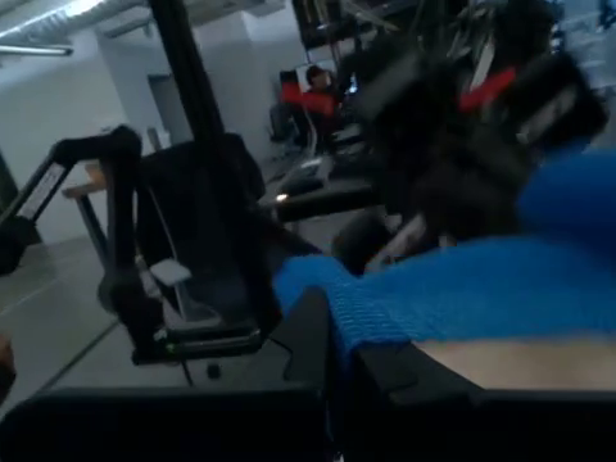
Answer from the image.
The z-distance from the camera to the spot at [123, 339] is 258.0 centimetres.
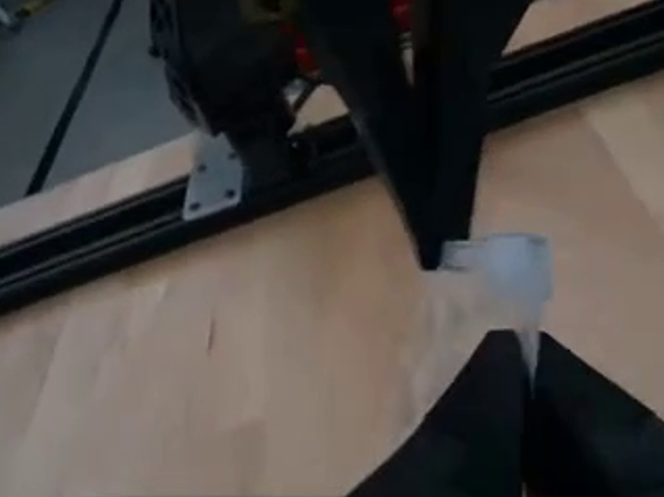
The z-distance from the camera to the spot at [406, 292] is 43.1 centimetres.
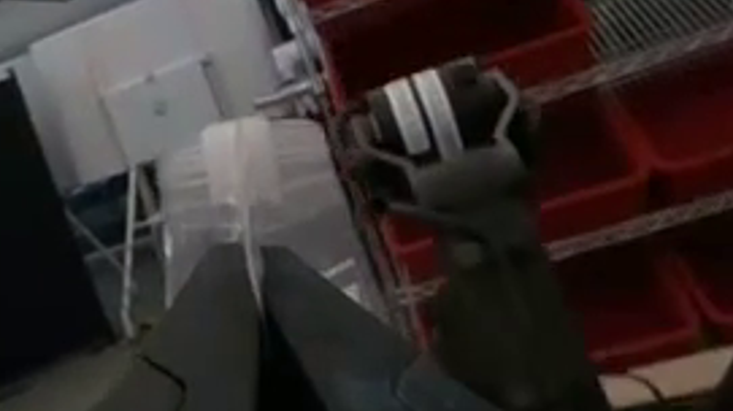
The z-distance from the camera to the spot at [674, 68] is 207.1 centimetres.
